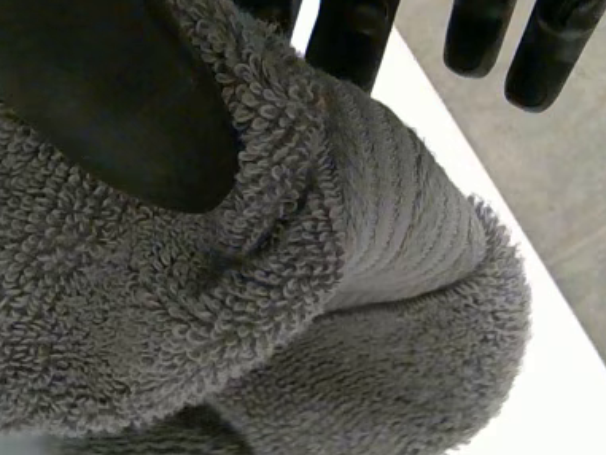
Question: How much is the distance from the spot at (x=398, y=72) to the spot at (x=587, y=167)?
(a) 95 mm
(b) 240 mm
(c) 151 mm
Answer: (b)

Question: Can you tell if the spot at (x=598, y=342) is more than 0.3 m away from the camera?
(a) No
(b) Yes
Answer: (b)

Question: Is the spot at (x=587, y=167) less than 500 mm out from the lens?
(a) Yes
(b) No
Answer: (b)

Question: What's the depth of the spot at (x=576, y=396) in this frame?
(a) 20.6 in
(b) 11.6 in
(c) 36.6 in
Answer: (a)

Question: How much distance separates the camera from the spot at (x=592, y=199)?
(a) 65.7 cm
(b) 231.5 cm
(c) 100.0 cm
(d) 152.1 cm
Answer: (a)

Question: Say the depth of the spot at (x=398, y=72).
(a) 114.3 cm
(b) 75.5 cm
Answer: (b)

